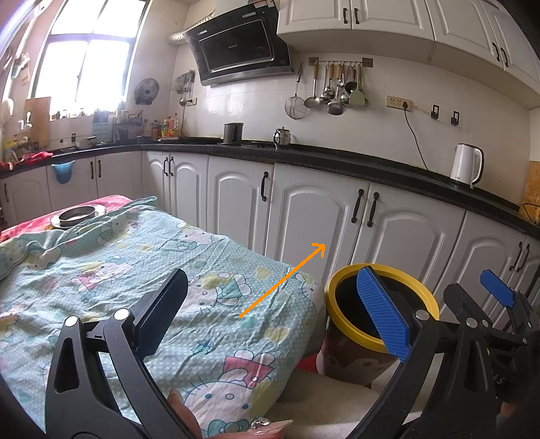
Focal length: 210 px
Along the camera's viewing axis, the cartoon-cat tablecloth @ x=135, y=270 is 29.4 cm out.
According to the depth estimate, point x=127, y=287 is 25.2 cm from the camera.
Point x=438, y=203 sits 54.3 cm from the camera.
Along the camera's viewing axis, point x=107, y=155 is 115.3 cm out.
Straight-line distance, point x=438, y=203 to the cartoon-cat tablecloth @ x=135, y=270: 86.3 cm.
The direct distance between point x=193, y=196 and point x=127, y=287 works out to 98.1 cm.
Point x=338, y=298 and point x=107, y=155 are 167.1 cm apart.
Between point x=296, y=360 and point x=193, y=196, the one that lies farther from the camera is point x=193, y=196.
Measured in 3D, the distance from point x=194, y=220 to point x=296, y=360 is 114.7 cm.
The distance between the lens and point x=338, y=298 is 45.1 cm.
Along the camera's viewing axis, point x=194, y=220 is 123.2 cm out.
